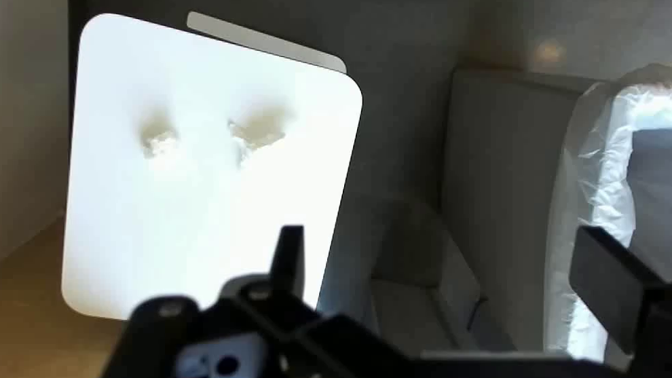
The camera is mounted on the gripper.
Guess how far point (563,315) is from the lens. Give it in centimeters.
approx. 61.2 centimetres

How far does point (476,203) sit from point (89,3)? Give it in centimeters.
approx. 100.7 centimetres

From the camera, how far is point (94,5)? Give it in centimeters.
approx. 118.4 centimetres

